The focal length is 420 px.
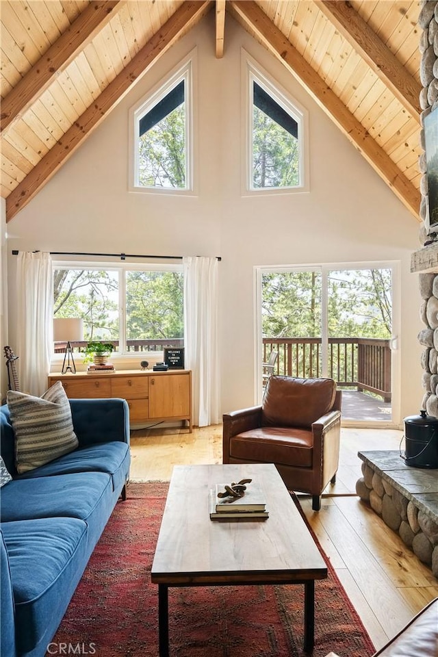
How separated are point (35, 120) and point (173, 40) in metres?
1.79

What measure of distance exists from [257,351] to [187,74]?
3583 mm

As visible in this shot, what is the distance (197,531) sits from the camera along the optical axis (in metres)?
1.72

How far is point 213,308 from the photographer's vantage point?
16.9 feet

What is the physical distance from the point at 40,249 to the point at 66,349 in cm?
118

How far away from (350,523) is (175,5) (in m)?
5.05

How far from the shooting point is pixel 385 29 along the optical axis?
3447 mm

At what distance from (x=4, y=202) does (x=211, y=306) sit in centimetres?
254

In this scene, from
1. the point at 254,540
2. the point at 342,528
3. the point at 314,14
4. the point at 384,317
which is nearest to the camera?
the point at 254,540

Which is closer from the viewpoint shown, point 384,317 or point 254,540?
point 254,540

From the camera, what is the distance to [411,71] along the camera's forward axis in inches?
139

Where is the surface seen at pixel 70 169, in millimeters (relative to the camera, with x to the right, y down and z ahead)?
(-1702, -1828, 4820)

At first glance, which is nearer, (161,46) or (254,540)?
(254,540)

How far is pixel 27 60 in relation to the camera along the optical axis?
3324 mm

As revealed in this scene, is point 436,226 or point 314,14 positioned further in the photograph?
point 314,14

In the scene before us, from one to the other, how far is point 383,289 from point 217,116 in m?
2.98

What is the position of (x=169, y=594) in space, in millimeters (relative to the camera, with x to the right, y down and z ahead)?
(-229, 1226, 1936)

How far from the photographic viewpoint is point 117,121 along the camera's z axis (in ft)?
16.3

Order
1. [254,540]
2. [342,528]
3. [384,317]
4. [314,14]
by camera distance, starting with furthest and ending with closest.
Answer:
1. [384,317]
2. [314,14]
3. [342,528]
4. [254,540]

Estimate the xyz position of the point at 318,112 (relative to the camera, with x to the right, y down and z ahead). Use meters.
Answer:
(1.20, -2.61, 5.07)

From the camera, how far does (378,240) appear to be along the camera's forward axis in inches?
196

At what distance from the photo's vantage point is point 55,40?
3.41 m

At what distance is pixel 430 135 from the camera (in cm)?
274
